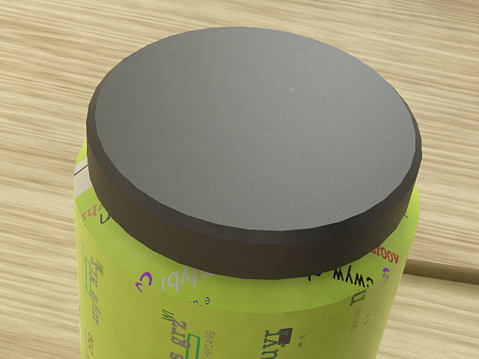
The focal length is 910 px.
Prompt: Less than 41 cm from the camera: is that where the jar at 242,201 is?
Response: Yes

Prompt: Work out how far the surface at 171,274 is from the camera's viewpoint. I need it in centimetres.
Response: 19.9

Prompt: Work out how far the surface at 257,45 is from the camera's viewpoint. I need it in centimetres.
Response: 23.7

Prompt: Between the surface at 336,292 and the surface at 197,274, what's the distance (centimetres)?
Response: 3.1

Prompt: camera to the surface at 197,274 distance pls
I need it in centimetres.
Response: 19.8

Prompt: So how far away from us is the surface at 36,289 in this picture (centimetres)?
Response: 31.8

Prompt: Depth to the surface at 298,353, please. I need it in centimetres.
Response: 21.0

